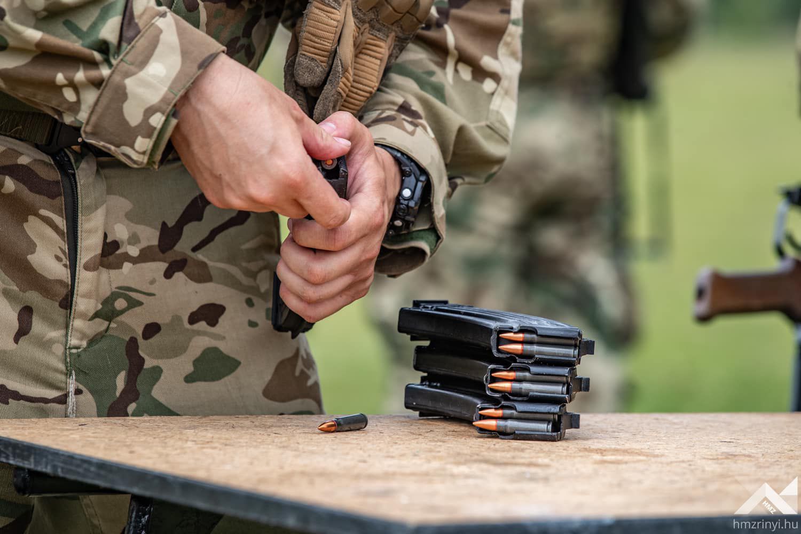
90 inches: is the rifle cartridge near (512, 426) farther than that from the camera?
no

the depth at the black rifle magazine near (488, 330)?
39.5 inches

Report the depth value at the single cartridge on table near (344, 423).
38.9 inches

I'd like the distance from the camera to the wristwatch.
42.8 inches

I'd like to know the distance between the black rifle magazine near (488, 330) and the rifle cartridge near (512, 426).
2.6 inches

